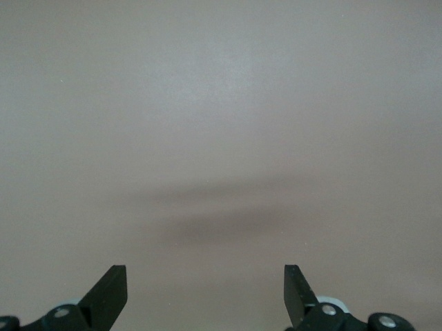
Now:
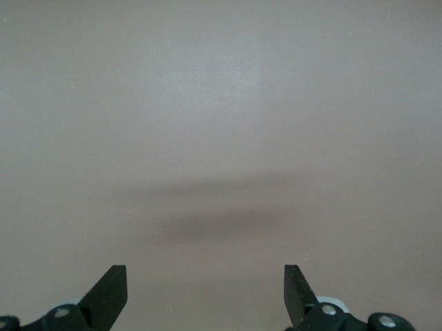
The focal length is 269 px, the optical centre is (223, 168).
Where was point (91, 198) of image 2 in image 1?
[89, 198]
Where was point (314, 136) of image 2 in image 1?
[312, 133]
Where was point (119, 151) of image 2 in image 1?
[117, 151]
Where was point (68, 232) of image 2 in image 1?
[67, 232]
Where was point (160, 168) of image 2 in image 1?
[157, 167]
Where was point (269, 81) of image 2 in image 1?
[265, 79]
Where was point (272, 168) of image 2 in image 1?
[269, 166]
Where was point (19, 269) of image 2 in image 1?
[18, 270]
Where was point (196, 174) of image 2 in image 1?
[193, 173]
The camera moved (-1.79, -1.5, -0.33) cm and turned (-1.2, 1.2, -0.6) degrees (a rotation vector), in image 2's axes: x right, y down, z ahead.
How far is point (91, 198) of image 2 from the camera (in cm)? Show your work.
In image 1: (89, 198)
Lens distortion: small
Without the rotation = (89, 198) rotated by (1.2, -1.2, 0.6) degrees = (82, 191)
Parallax in x = 82 − 91 = -9 px, too small to triangulate
Depth by eye ≈ 57.4 cm
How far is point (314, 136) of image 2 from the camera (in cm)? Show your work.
In image 1: (312, 133)
Lens distortion: small
Without the rotation = (312, 133) rotated by (1.2, -1.2, 0.6) degrees = (306, 128)
Parallax in x = 306 − 314 = -8 px, too small to triangulate
Depth by eye ≈ 56.5 cm
